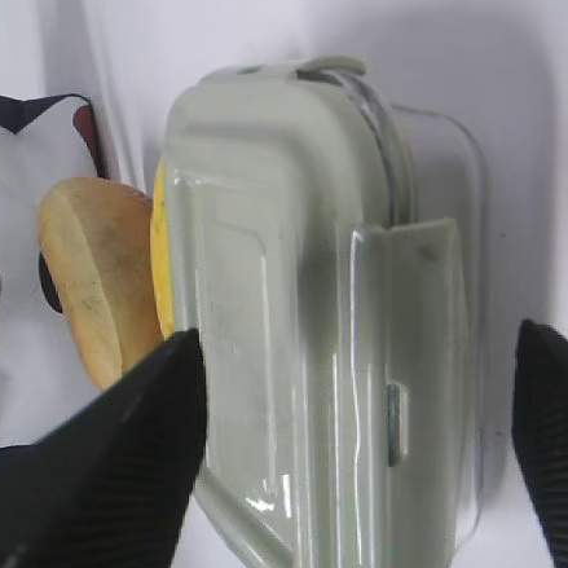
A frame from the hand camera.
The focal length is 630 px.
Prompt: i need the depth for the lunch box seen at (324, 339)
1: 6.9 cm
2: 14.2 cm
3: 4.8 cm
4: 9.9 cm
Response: 2

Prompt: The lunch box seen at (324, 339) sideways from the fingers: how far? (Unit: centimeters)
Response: Left by 0.7 cm.

